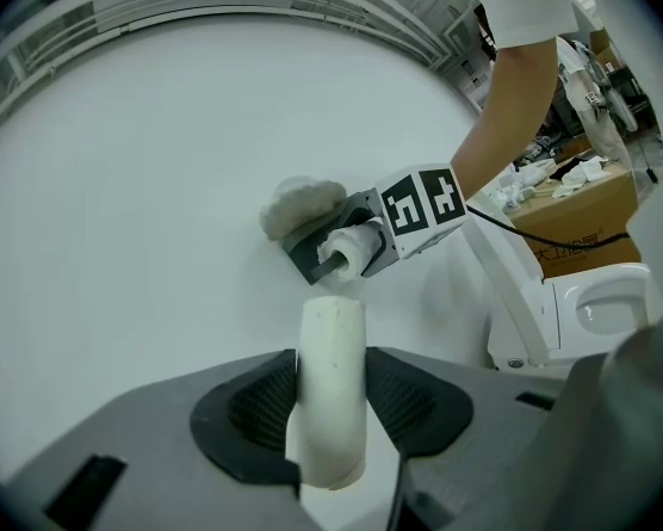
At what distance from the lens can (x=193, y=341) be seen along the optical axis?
0.795 feet

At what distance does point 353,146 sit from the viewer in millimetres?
471

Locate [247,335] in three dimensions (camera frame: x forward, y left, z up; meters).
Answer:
(0.286, 0.147, -0.124)

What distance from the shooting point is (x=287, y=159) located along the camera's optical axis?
374mm

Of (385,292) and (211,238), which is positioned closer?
(211,238)

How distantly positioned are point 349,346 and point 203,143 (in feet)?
1.499

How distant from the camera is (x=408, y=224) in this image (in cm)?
16.8

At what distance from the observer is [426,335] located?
17.88 inches

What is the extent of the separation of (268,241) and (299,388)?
0.919ft

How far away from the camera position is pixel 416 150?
0.609m

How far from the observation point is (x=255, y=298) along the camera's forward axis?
304 mm

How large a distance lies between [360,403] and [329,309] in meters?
0.058

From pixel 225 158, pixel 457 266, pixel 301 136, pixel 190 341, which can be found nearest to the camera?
pixel 190 341

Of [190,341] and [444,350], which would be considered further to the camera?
[444,350]

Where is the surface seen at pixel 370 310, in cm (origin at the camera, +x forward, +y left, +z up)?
(39.8, -8.8, -10.4)

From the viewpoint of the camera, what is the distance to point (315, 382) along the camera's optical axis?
0.291ft

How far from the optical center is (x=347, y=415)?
0.266 ft

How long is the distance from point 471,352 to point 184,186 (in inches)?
38.94

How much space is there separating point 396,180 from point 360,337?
148 millimetres

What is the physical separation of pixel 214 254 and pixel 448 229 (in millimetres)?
342

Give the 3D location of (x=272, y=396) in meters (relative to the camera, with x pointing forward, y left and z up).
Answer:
(0.069, 0.027, -0.060)

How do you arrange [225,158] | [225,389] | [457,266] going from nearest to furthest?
[225,389] → [225,158] → [457,266]

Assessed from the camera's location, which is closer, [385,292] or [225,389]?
[225,389]
